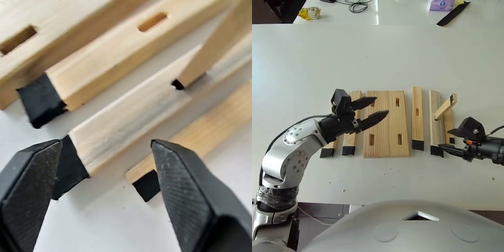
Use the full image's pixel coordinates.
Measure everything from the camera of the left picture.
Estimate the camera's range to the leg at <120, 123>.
About 4.6 inches

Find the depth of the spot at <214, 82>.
About 5.1 inches

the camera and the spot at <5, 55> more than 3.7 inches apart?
Yes

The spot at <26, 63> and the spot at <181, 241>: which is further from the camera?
The spot at <26, 63>

